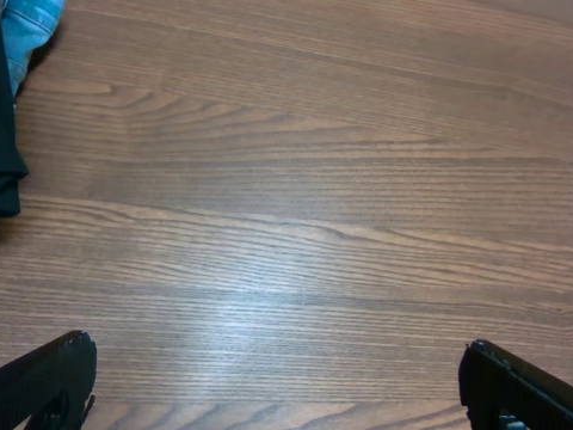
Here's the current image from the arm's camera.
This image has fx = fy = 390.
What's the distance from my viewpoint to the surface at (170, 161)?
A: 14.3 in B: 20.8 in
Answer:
A
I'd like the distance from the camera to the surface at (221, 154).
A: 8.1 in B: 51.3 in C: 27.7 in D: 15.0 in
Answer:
D
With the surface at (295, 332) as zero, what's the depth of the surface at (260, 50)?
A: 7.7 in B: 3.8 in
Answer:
B
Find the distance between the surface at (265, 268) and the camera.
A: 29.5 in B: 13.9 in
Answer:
B
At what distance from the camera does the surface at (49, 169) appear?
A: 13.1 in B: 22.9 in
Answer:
A
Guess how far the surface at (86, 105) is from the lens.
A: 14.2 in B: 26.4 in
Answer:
A
